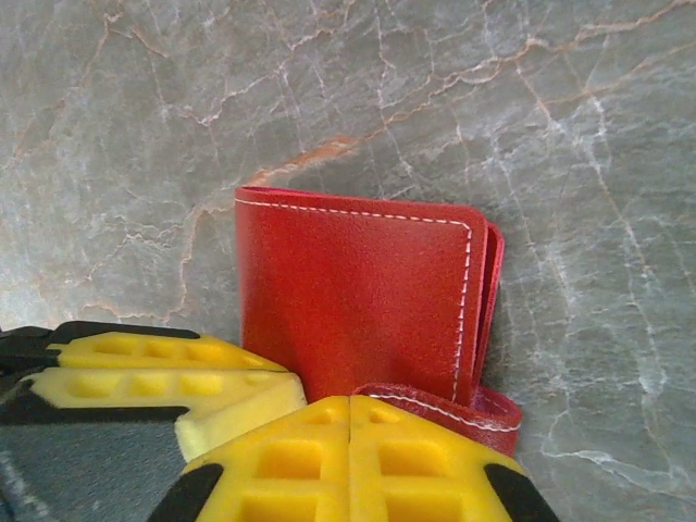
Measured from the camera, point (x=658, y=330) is 8.5 cm away.
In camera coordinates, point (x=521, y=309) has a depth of 9.9 cm.
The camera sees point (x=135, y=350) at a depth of 12.1 cm.
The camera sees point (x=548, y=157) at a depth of 9.1 cm.
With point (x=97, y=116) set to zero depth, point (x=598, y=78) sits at -10.8 cm.
